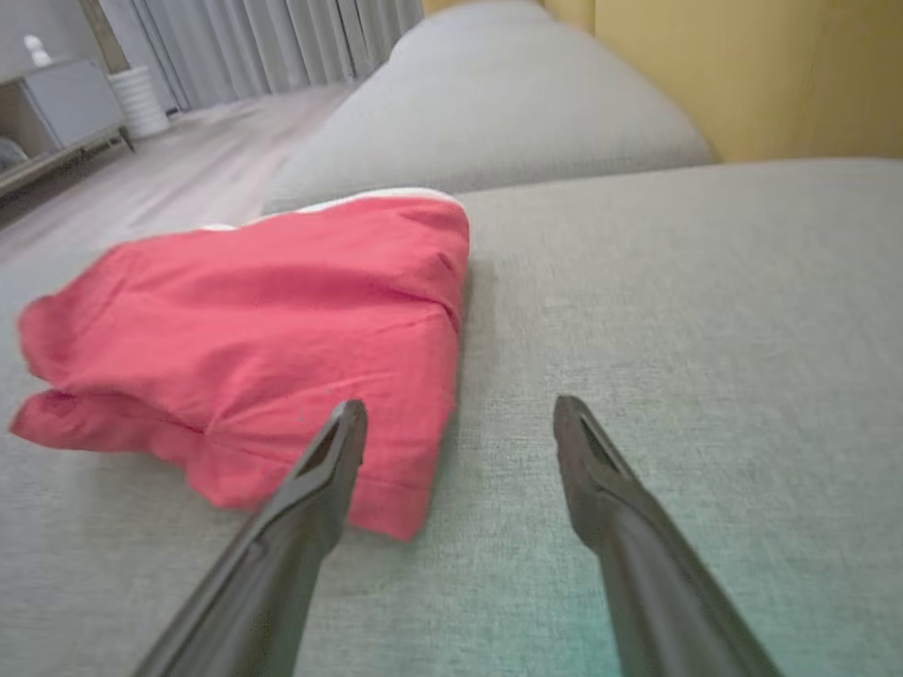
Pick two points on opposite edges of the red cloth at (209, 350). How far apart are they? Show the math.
True size ≈ 16.4 cm
Edge pixels: (20, 333), (454, 372)
Size in the image = √((454 − 20)² + (372 − 333)²) = 436 px
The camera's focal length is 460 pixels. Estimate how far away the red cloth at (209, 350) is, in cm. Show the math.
Depth = focal length × true size ÷ size in the image = 460 × 16.4 ÷ 436 = 17.3 cm
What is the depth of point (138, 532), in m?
0.166
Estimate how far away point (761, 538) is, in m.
0.138
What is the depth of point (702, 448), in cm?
15.9
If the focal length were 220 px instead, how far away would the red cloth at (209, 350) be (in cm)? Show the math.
Depth = focal length × true size ÷ size in the image = 220 × 16.4 ÷ 436 = 8.3 cm
